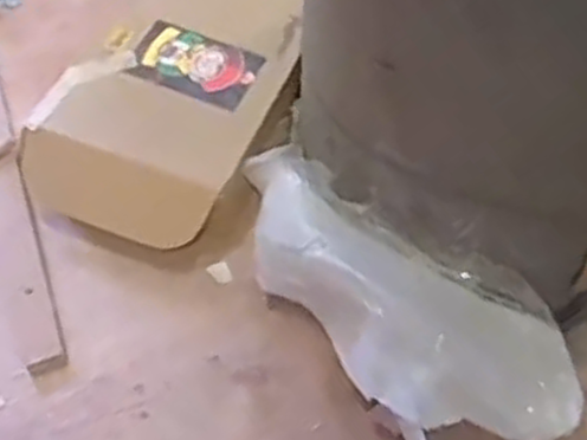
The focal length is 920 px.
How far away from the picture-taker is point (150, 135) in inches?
34.49

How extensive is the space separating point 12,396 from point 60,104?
0.893ft

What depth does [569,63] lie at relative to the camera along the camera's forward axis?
58.4 cm

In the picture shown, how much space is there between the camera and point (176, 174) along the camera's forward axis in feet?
2.838

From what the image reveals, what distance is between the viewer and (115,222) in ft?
2.886

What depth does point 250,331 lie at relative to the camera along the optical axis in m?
0.846

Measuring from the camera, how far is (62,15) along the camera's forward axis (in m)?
1.073

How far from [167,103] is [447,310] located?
34.5cm

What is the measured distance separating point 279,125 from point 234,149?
74 mm

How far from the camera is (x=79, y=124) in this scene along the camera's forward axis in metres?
0.870

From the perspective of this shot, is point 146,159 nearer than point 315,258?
No

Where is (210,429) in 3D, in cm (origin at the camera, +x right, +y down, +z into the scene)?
(-7.0, 17.6, 78.5)

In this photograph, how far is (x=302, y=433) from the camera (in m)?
0.787

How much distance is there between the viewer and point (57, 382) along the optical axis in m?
0.811

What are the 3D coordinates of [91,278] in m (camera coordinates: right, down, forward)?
(-0.188, 0.054, 0.867)

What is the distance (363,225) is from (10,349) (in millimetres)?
332

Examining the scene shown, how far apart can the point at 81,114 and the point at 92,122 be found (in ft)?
0.049

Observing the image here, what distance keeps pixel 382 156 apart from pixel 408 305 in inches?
4.74

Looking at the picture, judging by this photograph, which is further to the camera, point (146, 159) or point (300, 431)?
point (146, 159)

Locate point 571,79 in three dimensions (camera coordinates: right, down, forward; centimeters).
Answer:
(18.2, -9.2, 59.5)

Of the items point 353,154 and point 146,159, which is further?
point 146,159
